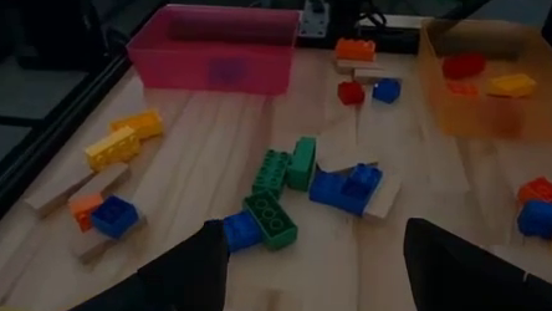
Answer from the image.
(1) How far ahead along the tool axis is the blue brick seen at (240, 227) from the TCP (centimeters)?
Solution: 26.6 centimeters
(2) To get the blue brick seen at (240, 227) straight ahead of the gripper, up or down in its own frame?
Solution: down
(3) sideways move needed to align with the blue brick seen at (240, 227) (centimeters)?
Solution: 5.7 centimeters left
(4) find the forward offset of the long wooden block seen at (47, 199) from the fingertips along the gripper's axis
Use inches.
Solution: 12.1 inches
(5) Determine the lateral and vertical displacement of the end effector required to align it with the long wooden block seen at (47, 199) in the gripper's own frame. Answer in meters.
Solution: 0.274 meters left, 0.121 meters down
